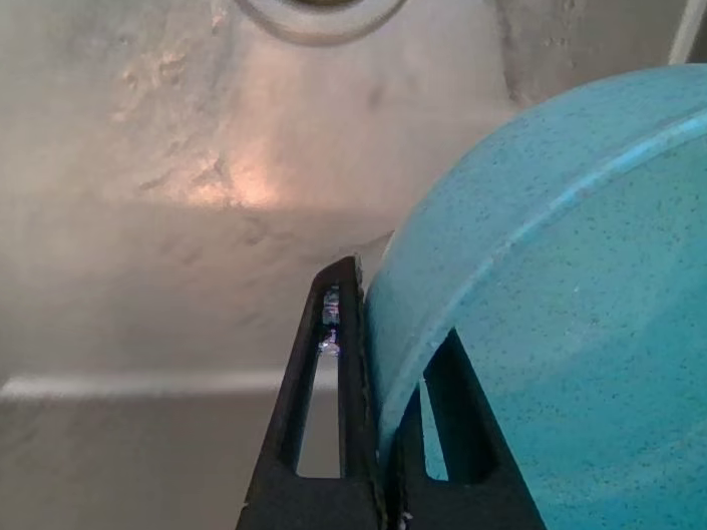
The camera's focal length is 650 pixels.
Check whether the distance from the camera to point (153, 18) is below 10 cm. Write 1 for yes and 0 for no.
0
is point (673, 283) behind point (98, 298) depth-wise
Write 1 for yes and 0 for no.
0
How far does the camera sit from point (64, 226)? Use a full sentence.
Point (64, 226) lies at roughly 34.9 cm from the camera.
Can you tell how far point (705, 193) is from the camera? Use a full sentence.
Point (705, 193) appears at a camera distance of 16.6 cm.
